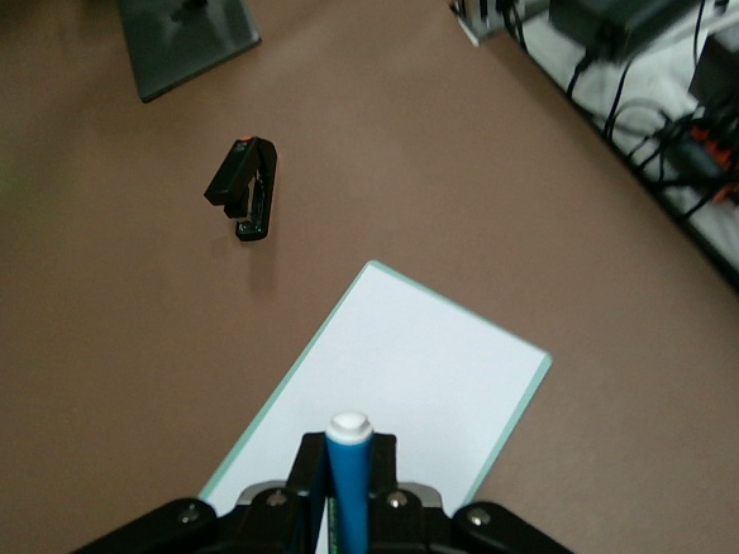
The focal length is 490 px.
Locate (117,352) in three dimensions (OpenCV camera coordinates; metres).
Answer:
(-0.301, 0.090, 0.588)

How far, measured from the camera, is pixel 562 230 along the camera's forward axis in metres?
0.508

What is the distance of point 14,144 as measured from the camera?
2.687ft

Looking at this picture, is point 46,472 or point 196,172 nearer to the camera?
point 46,472

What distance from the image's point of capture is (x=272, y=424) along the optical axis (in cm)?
49.7

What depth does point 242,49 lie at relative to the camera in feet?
2.506

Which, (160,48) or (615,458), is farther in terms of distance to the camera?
(160,48)

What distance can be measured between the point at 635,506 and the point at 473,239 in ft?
0.948

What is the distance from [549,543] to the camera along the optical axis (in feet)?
0.326

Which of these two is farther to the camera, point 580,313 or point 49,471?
point 49,471

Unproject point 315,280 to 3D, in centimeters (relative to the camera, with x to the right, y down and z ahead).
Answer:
(-6.1, 0.4, 56.0)

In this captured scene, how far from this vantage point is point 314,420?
48.7 cm

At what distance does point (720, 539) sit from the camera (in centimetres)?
36.4

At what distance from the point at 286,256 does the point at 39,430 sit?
1.141ft

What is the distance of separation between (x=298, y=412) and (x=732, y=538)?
38.2cm

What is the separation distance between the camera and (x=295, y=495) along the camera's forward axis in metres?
0.121

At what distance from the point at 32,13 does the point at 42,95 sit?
264 mm

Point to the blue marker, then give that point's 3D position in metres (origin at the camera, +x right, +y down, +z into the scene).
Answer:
(349, 488), at (-0.006, 0.062, 0.141)
